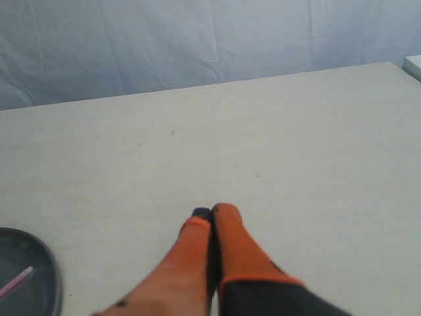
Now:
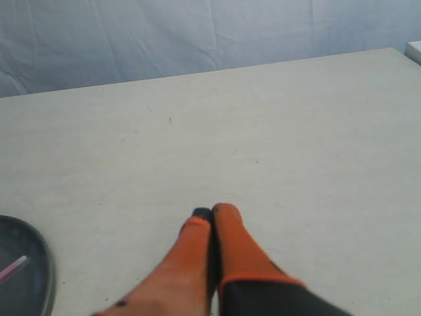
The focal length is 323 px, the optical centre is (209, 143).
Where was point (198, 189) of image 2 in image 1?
[200, 202]
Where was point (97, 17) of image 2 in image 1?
[101, 31]
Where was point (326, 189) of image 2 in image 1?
[325, 203]
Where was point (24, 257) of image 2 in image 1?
[31, 268]
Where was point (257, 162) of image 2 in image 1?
[258, 175]
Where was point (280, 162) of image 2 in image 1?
[281, 176]
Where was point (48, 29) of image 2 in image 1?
[54, 43]
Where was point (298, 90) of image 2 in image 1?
[298, 104]
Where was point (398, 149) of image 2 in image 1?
[395, 164]
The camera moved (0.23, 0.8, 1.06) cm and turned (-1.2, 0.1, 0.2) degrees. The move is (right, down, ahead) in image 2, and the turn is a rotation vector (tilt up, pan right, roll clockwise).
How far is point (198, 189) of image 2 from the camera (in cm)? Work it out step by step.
Match in image 1: (200, 202)
Lens distortion: small
Without the rotation = (200, 202) rotated by (1.2, -0.1, -0.2) degrees = (200, 195)
Disparity in y = 195 − 189 = 6 px, too small to triangulate
Depth by eye ≈ 35.9 cm
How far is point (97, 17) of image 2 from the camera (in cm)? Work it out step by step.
Match in image 1: (101, 31)
Lens distortion: small
Without the rotation = (101, 31) rotated by (1.2, -0.1, -0.2) degrees = (99, 24)
Disparity in y = 24 − 17 = 7 px, too small to triangulate
Depth by eye ≈ 62.6 cm
